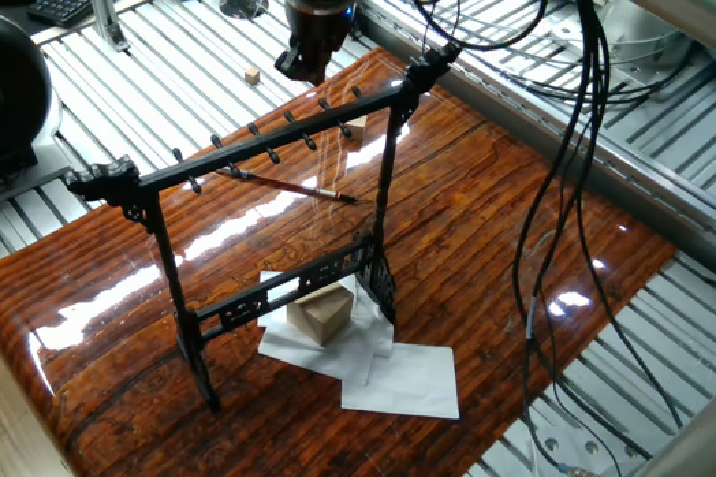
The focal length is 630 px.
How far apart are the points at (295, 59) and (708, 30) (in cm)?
42.4
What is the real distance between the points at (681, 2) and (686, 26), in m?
0.017
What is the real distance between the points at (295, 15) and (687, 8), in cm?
37.8
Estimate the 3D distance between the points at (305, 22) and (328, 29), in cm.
2.5
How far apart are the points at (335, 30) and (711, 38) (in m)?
0.372
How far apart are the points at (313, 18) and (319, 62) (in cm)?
9.0
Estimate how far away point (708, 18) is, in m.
0.353
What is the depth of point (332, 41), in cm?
71.8
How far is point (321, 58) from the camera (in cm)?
72.4
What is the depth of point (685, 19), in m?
0.368
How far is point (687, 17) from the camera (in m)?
0.365
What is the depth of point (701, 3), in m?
0.352
